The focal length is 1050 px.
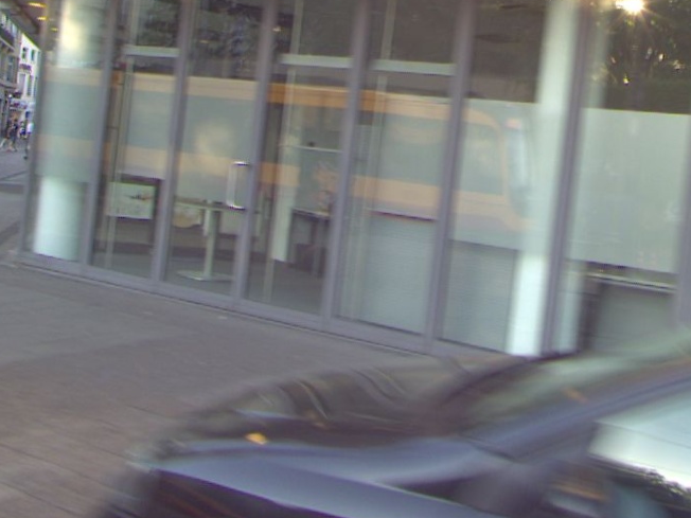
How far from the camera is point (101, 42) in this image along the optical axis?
1018 cm

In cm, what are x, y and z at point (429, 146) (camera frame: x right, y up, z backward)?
(65, 83, -799)

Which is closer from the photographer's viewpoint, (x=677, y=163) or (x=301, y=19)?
(x=677, y=163)

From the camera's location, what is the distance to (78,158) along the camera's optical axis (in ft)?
33.3

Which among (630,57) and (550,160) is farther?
(630,57)

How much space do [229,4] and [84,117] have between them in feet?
9.95

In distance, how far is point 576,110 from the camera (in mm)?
7067

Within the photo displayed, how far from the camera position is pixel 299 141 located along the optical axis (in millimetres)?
12774

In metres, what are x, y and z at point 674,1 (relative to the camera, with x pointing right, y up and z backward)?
(2.82, 2.12, -8.72)

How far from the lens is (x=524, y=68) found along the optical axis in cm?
1408

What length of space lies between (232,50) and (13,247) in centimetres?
504

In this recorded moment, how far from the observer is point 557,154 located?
7.27m

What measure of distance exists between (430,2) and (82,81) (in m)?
3.50

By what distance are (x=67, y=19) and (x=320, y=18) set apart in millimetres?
3428

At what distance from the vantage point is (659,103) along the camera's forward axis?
12891 millimetres

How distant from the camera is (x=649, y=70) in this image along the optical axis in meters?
13.0

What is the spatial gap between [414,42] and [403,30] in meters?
0.82

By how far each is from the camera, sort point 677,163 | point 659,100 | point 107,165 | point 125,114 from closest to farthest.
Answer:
point 677,163 < point 125,114 < point 107,165 < point 659,100

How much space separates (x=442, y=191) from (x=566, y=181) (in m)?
0.97

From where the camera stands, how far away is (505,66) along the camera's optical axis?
14.2 metres

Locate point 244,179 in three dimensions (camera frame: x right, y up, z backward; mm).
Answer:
(-835, 641, -8710)

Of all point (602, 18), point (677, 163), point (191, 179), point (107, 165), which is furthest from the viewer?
point (107, 165)

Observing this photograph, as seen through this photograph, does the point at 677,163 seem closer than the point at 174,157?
Yes
